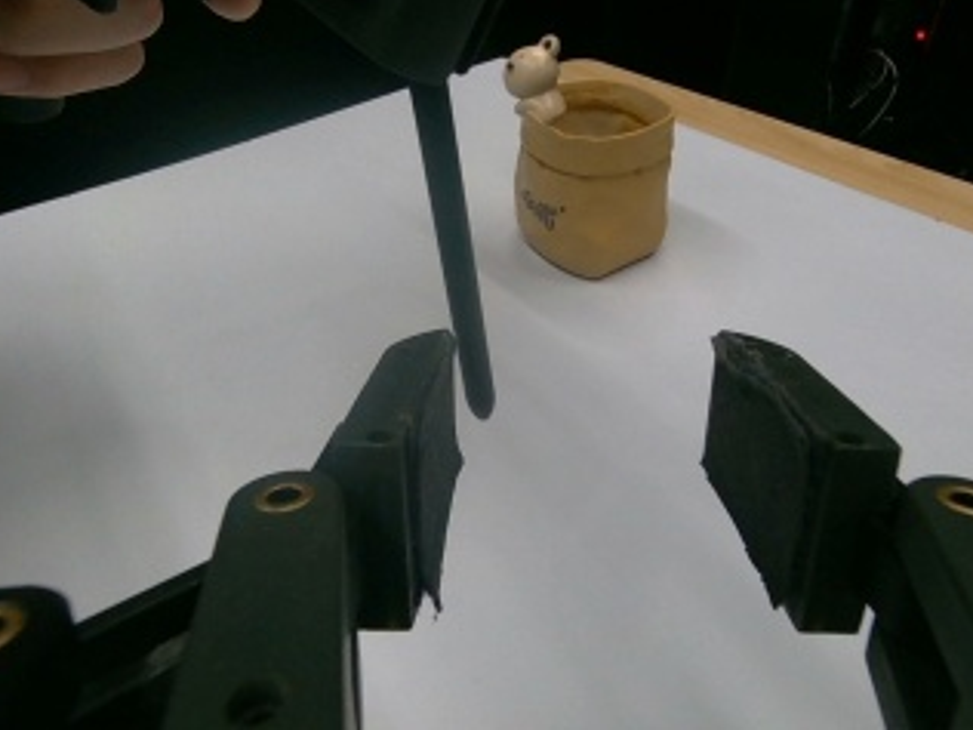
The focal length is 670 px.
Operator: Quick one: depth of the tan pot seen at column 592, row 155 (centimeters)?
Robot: Its depth is about 30.0 cm.
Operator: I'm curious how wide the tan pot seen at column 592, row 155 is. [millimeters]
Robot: Looks like 75 mm.
